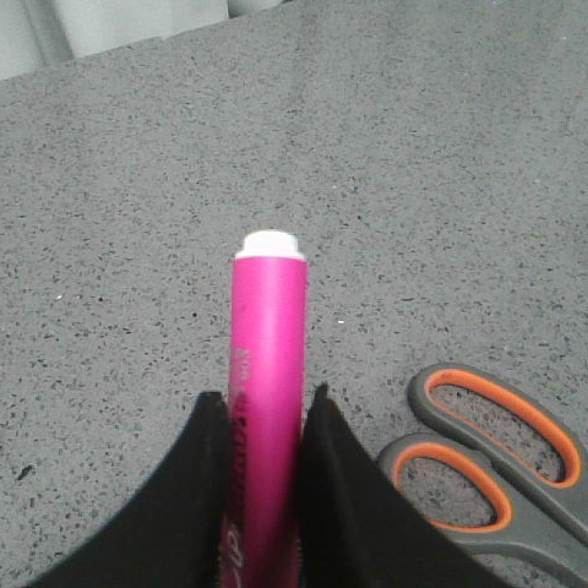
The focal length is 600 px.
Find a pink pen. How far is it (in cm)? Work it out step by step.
Pixel: (270, 268)
Edges: (229, 408), (300, 410)
Apparent span = sqrt((300 - 229)**2 + (410 - 408)**2) = 71 px
Actual span ~ 1.3 cm
Distance = focal length * actual span / apparent span = 600 * 1.3 / 71 = 11.0 cm
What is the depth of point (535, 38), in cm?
47.5
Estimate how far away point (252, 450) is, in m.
0.104
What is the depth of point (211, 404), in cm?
10.7
